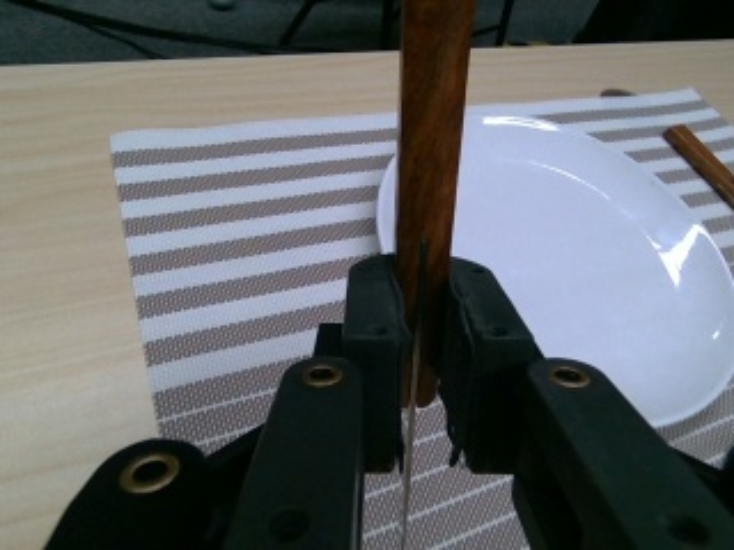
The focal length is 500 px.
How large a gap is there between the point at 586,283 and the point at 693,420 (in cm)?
8.3

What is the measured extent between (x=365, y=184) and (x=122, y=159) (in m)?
0.131

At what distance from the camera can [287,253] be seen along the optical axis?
25.0cm

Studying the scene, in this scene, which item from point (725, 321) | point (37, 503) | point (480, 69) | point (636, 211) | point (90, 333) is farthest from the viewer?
point (480, 69)

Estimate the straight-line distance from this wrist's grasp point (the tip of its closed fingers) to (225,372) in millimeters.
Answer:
126

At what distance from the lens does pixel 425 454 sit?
20.6 centimetres

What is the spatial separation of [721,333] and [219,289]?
0.830 feet

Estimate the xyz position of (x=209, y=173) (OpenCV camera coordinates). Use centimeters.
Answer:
(-8.5, -5.5, 27.0)

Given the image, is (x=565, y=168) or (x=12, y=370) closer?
(x=12, y=370)

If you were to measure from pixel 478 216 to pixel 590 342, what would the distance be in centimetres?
8.9

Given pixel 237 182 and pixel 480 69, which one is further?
pixel 480 69

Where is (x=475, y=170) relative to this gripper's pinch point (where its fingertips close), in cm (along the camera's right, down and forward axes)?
(5.4, -7.0, 18.7)

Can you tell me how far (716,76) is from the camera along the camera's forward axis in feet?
1.466

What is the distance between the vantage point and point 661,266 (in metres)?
0.283

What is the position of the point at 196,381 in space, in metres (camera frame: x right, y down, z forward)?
(-0.071, 0.044, 0.206)

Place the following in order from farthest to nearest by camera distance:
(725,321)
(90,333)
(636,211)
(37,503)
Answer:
(636,211) → (725,321) → (90,333) → (37,503)

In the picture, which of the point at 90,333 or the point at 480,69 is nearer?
the point at 90,333

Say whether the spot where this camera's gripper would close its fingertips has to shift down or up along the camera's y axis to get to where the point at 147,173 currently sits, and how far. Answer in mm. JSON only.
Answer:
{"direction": "up", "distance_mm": 60}

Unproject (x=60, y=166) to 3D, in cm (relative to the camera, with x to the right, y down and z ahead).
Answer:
(-15.8, -5.6, 25.6)

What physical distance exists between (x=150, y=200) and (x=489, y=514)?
0.707 ft

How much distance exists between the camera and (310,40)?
4.703ft

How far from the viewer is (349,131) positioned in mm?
310

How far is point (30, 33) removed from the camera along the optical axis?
1253 millimetres

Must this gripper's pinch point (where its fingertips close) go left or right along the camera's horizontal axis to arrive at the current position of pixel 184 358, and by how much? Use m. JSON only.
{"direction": "left", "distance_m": 0.089}

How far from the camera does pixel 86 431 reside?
18.9 cm

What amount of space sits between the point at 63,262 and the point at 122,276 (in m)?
0.027

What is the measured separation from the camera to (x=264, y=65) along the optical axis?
0.333m
